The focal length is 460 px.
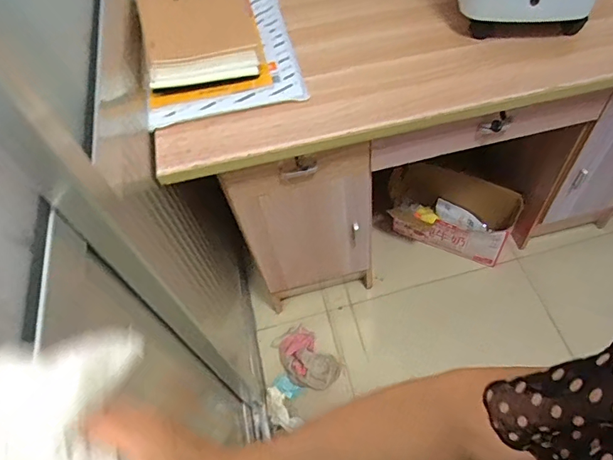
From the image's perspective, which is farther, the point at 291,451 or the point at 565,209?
the point at 565,209

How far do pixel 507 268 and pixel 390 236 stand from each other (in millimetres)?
372

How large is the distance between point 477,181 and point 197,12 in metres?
0.88

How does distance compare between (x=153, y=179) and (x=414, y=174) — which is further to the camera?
(x=414, y=174)

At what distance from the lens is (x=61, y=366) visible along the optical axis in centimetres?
34.3

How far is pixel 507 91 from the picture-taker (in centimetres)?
85.9

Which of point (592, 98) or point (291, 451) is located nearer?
point (291, 451)

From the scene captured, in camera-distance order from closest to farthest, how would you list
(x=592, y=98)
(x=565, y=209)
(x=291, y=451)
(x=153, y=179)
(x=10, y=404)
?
(x=10, y=404) < (x=291, y=451) < (x=153, y=179) < (x=592, y=98) < (x=565, y=209)

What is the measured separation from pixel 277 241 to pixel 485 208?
2.448 ft

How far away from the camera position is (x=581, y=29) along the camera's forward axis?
807 mm

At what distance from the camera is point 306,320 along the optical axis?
1.35m

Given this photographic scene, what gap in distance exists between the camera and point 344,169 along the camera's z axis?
2.907 ft

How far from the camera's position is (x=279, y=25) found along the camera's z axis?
91.5cm

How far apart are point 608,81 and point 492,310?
2.586 ft

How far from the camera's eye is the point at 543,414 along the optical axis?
21.5cm

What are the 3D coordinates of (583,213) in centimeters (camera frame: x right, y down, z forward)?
(84.3, -5.1, 130.6)

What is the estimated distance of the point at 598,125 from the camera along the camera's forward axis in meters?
0.94

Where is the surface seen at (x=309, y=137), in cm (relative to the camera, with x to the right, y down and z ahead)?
(0.6, -15.6, 76.8)

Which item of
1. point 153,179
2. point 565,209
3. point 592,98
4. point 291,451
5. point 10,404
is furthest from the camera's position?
point 565,209

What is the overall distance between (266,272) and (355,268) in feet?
0.80

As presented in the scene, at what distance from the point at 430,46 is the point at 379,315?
81.2 centimetres

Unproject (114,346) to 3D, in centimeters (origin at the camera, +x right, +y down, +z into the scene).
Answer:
(-15.0, 9.2, 38.1)

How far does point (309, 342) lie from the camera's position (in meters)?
1.29
